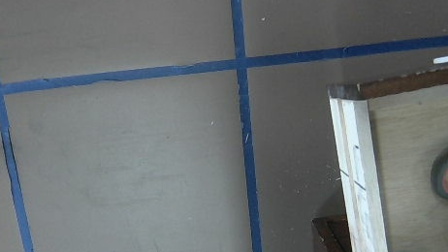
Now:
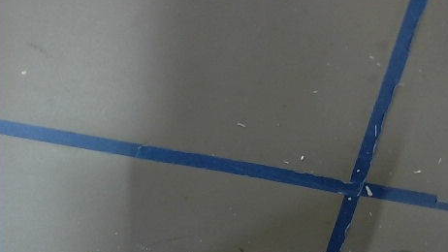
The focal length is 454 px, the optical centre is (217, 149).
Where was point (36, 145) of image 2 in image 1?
[275, 69]
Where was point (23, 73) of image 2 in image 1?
[261, 20]
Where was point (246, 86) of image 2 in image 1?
out of view
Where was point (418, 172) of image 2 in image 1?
out of view
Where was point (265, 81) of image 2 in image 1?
out of view
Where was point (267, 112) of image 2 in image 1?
[422, 0]
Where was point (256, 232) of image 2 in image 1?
hidden
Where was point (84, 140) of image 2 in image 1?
[307, 55]
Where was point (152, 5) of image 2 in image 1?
out of view
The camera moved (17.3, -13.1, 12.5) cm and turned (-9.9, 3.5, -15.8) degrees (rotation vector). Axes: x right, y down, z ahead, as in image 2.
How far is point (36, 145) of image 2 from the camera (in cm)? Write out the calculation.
In image 1: (275, 69)
Lens distortion: small
With the camera's turn undone = (275, 69) rotated by (9.9, -3.5, 15.8) degrees = (280, 3)
Shift in x = 280 - 36 = 244 px
Pixels from centre = 280 - 217 = 63 px
Depth = (focal length · move right - pixels from centre · move ahead) / shift = (454 · 17.3 - 63 · 12.5) / 244 = (7854.2 - 787.5) / 244 = 7066.7 / 244 = 29.0 cm
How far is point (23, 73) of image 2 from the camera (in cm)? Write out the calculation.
In image 1: (261, 20)
Lens distortion: small
With the camera's turn undone = (261, 20) rotated by (9.9, -3.5, 15.8) degrees = (282, -53)
Shift in x = 282 - 23 = 259 px
Pixels from centre = 282 - 217 = 65 px
Depth = (focal length · move right - pixels from centre · move ahead) / shift = (454 · 17.3 - 65 · 12.5) / 259 = (7854.2 - 812.5) / 259 = 7041.7 / 259 = 27.2 cm
